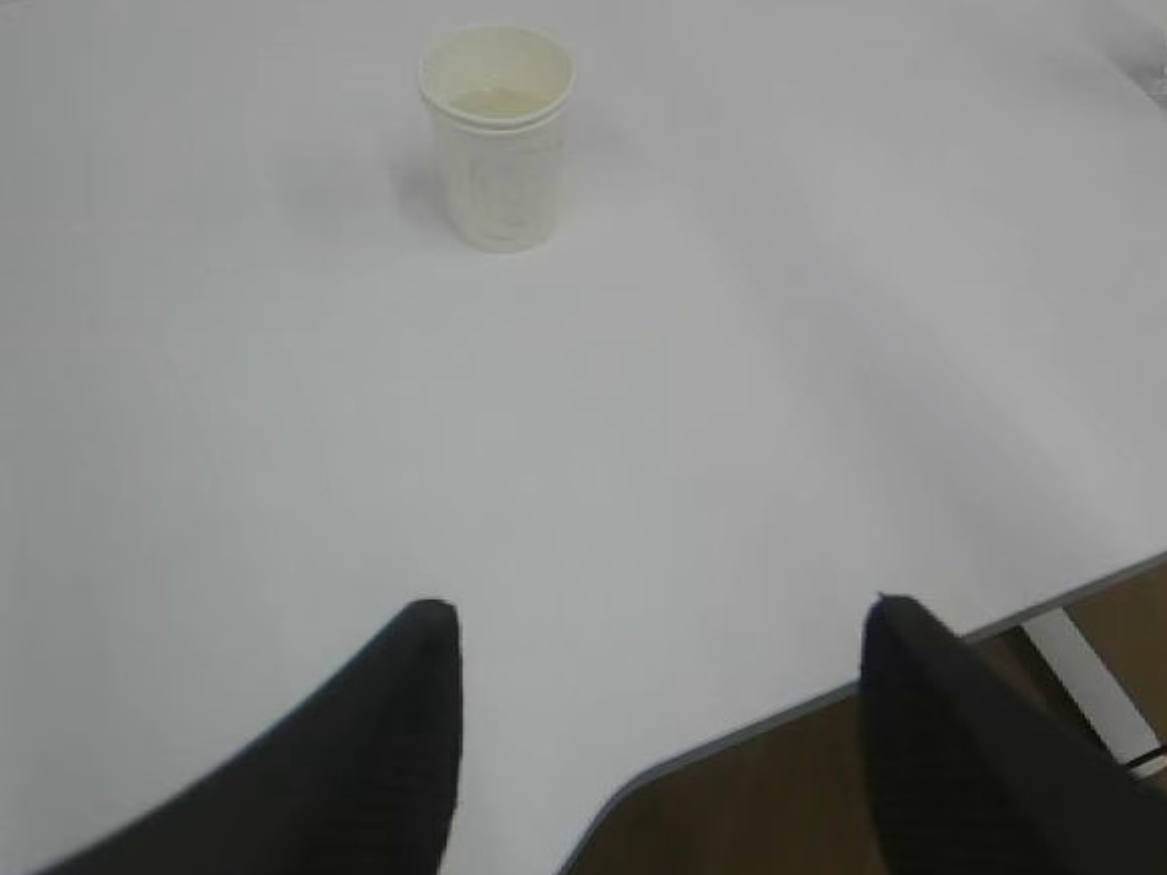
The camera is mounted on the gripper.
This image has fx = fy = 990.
(1) how wide is the cup, more than 4 inches?
(A) Yes
(B) No
Solution: B
(2) How far is the cup from where the picture was taken?
(A) 64.1 inches
(B) 124.1 inches
(C) 17.1 inches
(D) 33.1 inches
Solution: C
(3) how long the cup in real life
(A) 2.4 inches
(B) 4.1 inches
Solution: B
